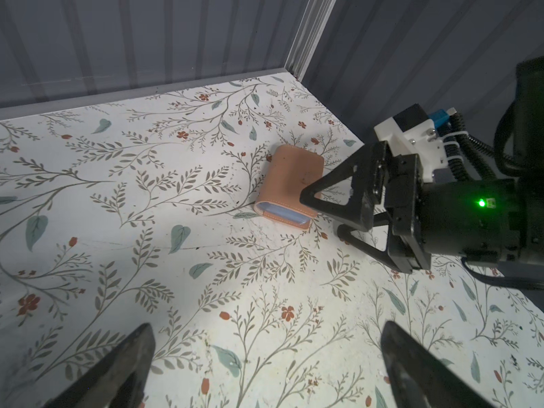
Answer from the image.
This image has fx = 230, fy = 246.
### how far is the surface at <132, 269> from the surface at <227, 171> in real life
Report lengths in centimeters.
roughly 15.3 centimetres

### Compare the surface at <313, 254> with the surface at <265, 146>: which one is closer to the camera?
the surface at <313, 254>

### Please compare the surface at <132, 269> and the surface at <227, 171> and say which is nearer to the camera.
the surface at <132, 269>

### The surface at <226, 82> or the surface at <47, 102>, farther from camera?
the surface at <226, 82>

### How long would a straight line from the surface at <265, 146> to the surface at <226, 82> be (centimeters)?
roughly 15.4 centimetres

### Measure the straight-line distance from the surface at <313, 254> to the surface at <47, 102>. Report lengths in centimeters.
roughly 37.7 centimetres

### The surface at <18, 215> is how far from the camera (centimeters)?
roughly 19.7 centimetres

